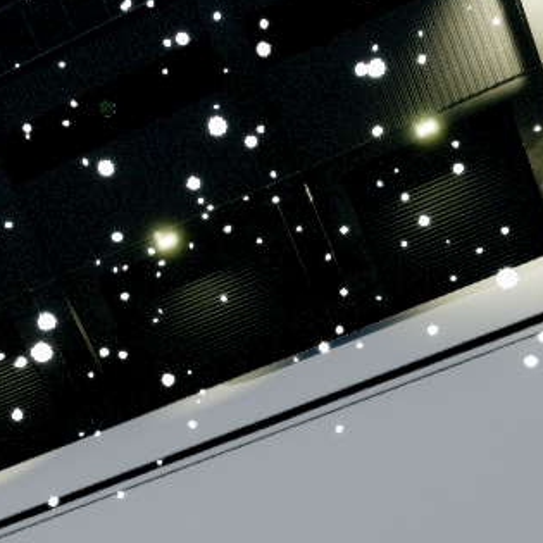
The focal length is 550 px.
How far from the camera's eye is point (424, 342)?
1195 cm

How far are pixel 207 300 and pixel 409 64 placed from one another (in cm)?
891

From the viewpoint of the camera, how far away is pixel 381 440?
8410 millimetres

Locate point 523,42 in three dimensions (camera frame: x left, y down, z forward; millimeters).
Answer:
(-6866, -6146, 15553)

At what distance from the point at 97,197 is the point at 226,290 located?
4.72 meters

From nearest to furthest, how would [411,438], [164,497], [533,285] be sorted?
[411,438], [164,497], [533,285]

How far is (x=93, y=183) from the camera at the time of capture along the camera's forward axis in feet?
55.3

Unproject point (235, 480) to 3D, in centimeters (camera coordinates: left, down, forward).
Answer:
(63, 365, 927)

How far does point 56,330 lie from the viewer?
55.9 ft

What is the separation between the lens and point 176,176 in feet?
54.5

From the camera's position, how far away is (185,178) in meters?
16.6

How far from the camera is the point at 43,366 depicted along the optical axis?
57.0 feet

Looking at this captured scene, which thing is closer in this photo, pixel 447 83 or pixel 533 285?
pixel 533 285

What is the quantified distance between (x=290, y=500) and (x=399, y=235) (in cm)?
1046

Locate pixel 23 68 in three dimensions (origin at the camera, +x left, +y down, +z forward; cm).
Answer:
(719, -578, 1679)

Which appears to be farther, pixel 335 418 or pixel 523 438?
pixel 335 418

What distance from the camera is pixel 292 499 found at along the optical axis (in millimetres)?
7668

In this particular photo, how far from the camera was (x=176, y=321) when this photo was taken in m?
17.3

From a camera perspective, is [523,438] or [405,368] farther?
[405,368]

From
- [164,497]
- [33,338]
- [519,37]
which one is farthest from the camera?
[33,338]

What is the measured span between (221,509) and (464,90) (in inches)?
511

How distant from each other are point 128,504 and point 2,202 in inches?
419

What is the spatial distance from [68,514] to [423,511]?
8264 millimetres
